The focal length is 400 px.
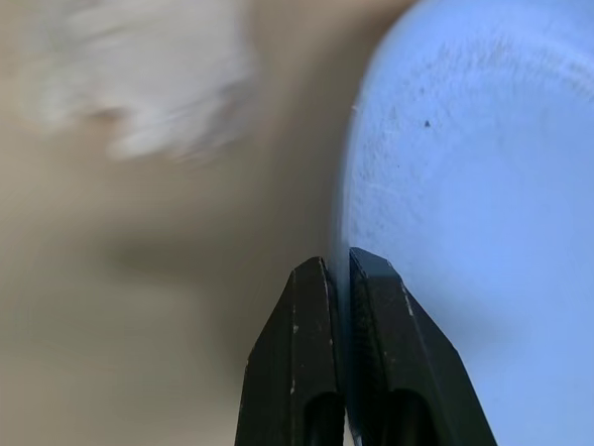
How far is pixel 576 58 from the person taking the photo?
157 millimetres

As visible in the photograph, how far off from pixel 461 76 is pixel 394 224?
5.9cm

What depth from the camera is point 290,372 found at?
0.061 metres

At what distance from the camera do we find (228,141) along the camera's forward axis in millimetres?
116

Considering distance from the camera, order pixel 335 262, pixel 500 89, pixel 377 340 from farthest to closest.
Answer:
pixel 500 89 > pixel 335 262 > pixel 377 340

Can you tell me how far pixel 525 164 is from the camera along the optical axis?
13.9cm

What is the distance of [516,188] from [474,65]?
4.4 cm

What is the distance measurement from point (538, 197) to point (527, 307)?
40mm

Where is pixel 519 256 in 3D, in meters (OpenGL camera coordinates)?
(0.072, -0.011, -0.127)

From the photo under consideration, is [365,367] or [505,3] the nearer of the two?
[365,367]

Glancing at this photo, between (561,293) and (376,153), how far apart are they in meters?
0.080

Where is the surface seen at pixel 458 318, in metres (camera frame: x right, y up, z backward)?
(0.047, -0.028, -0.115)

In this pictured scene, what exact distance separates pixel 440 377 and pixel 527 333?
0.079 meters

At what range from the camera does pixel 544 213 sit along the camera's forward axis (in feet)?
0.450

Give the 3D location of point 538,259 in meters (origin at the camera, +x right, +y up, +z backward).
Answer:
(0.080, -0.012, -0.130)

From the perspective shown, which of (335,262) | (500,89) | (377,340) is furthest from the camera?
(500,89)

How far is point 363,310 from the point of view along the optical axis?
71 mm

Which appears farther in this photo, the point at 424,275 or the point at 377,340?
the point at 424,275

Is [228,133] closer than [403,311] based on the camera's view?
No

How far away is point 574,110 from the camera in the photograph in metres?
0.156

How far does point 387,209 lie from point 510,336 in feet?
0.181

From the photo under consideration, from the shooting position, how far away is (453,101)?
13.0 cm

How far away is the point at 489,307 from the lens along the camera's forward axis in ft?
0.391
